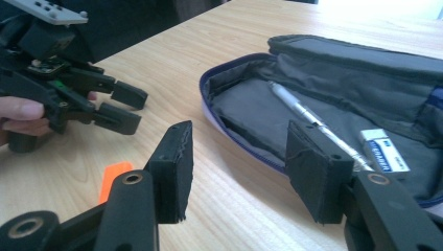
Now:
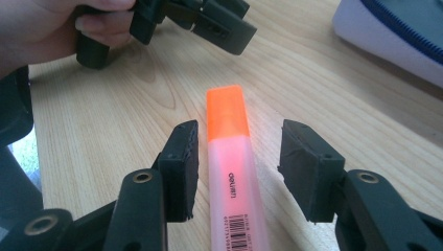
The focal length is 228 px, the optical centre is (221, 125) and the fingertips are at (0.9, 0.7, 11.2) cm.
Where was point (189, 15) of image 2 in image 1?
[87, 116]
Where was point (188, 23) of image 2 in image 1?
[88, 120]
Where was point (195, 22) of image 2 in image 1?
[93, 119]
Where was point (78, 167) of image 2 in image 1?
out of view
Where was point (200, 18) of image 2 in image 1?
[95, 117]
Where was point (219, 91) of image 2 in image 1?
[113, 167]
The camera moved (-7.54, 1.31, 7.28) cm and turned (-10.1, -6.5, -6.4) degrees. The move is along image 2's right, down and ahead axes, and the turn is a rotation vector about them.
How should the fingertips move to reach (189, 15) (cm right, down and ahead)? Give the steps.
Same point in image 1: (87, 116)
Lens distortion: small
Corrected for the turn = (87, 116) rotated by (10.1, 6.5, 6.4) degrees = (121, 64)
Shift in x = 121 − 189 = -68 px
Pixels from centre = 121 − 221 = -100 px
Depth = (focal length × move right − pixels from centre × move ahead) / shift = (228 × (-7.54) − (-100) × 7.28) / (-68) = (-1719.12 − (-728)) / (-68) = -991.12 / (-68) = 14.6 cm
Right of the camera = (x − centre x) × depth / focal length = (189 − 221) × 14.6 / 228 = -2.0 cm
Down from the camera = (y − centre y) × depth / focal length = (15 − 125) × 14.6 / 228 = -7.0 cm
Offset = (right, down, depth) − fingertips = (-2.0, -7.0, 14.6) − (0.9, 0.7, 11.2) = (-2.9, -7.7, 3.4) cm
Between the fingers? no
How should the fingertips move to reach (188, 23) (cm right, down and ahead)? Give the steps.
Same point in image 1: (88, 120)
Lens distortion: small
Corrected for the turn = (88, 120) rotated by (10.1, 6.5, 6.4) degrees = (121, 68)
Shift in x = 121 − 188 = -67 px
Pixels from centre = 121 − 221 = -100 px
Depth = (focal length × move right − pixels from centre × move ahead) / shift = (228 × (-7.54) − (-100) × 7.28) / (-67) = (-1719.12 − (-728)) / (-67) = -991.12 / (-67) = 14.8 cm
Right of the camera = (x − centre x) × depth / focal length = (188 − 221) × 14.8 / 228 = -2.1 cm
Down from the camera = (y − centre y) × depth / focal length = (23 − 125) × 14.8 / 228 = -6.6 cm
Offset = (right, down, depth) − fingertips = (-2.1, -6.6, 14.8) − (0.9, 0.7, 11.2) = (-3.0, -7.3, 3.6) cm
Between the fingers? no
